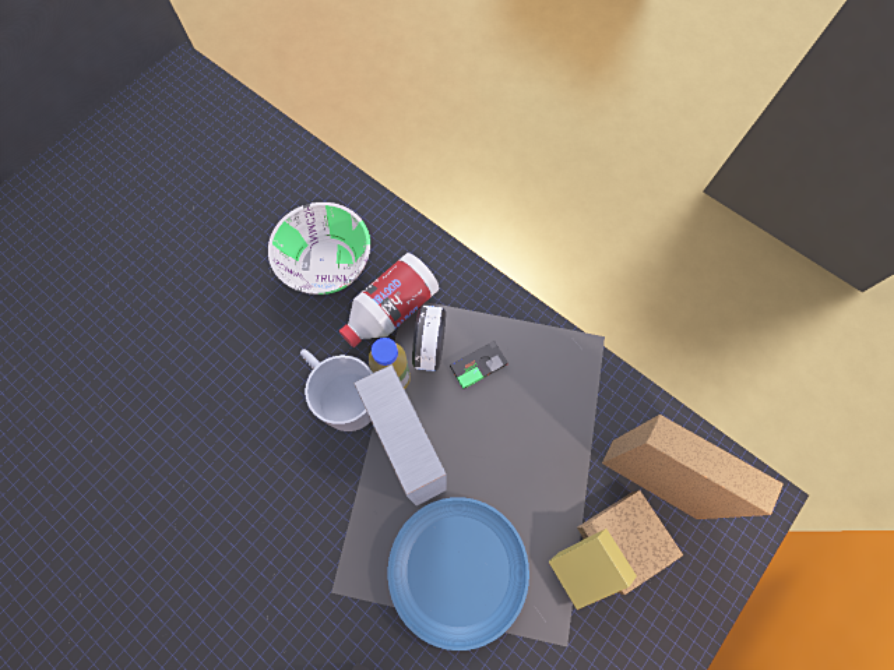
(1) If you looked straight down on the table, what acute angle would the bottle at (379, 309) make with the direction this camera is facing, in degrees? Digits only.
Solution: 44
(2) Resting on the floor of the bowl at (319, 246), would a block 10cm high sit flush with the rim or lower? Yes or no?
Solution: No.
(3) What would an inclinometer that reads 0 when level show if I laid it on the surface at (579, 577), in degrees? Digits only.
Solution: 41
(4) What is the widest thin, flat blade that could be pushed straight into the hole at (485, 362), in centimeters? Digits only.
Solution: 2
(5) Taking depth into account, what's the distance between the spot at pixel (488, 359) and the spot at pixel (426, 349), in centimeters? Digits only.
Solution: 11
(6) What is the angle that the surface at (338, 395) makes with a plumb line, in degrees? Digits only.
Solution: 90
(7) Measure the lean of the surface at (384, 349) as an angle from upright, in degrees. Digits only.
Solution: 90
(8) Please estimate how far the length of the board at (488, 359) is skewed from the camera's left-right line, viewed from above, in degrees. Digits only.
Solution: 30
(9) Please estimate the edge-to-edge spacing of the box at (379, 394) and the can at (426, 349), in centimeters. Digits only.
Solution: 5
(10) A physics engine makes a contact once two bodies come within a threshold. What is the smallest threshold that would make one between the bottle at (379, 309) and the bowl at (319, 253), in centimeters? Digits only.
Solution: 2
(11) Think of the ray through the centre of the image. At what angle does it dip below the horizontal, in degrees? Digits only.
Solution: 71
